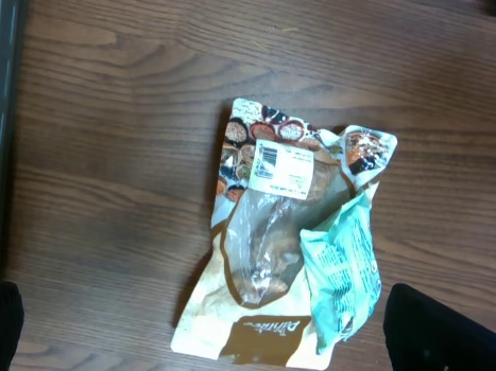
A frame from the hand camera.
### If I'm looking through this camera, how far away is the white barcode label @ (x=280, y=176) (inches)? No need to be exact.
About 11 in.

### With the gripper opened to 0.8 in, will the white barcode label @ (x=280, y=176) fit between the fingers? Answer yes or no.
No

